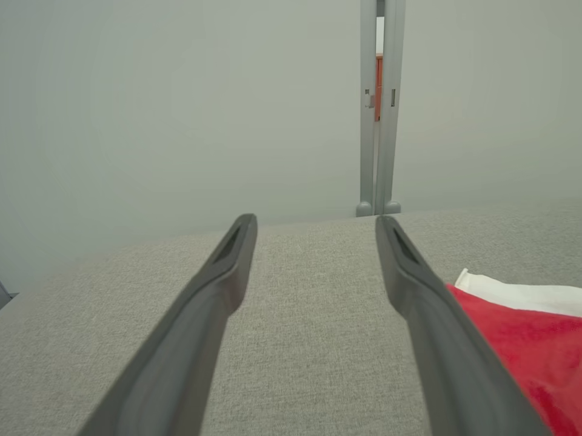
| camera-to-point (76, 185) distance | 26.8 inches |
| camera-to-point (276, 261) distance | 13.1 inches |
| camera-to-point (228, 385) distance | 8.4 inches |
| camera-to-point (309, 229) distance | 15.5 inches |
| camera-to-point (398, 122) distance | 24.5 inches |
